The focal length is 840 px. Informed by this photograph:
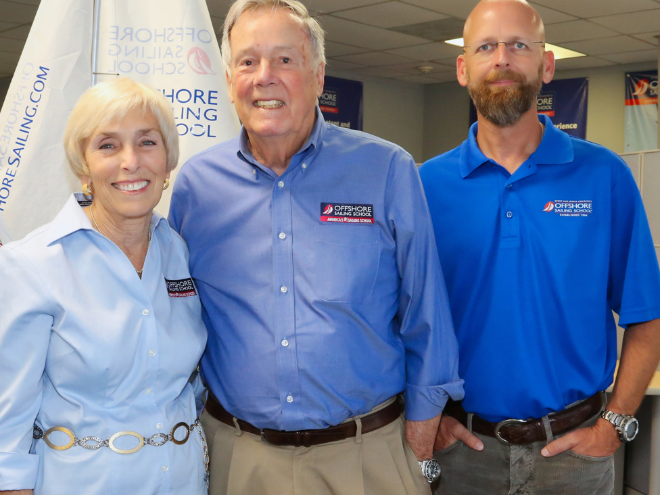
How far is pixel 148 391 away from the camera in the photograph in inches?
57.9

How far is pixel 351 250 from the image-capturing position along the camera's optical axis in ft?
5.56

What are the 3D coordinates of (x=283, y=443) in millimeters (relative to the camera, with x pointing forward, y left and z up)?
(1638, 92, -385)

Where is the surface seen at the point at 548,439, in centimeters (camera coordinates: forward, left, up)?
(185, -48, -42)

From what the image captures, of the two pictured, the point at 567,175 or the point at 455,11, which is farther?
the point at 455,11

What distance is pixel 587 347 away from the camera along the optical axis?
1.90 m

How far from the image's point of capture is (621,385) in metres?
1.92

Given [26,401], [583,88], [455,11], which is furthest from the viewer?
[583,88]

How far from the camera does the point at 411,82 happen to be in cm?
1031

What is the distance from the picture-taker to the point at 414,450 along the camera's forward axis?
1758 millimetres

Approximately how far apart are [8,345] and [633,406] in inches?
53.1

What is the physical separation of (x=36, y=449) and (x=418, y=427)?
0.76m

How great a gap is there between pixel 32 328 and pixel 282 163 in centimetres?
63

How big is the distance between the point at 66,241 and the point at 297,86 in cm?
56

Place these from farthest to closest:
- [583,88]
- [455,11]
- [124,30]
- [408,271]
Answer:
[583,88] > [455,11] > [124,30] > [408,271]

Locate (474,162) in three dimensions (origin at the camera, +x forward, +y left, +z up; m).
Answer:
(1.97, -0.34, 0.20)

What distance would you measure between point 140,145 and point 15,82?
36.6 inches

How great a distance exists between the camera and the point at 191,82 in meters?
2.16

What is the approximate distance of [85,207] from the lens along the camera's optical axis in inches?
62.1

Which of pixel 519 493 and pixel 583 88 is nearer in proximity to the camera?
pixel 519 493

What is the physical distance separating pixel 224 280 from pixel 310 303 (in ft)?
0.62

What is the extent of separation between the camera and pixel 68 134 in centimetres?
152

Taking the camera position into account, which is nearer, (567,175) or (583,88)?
(567,175)
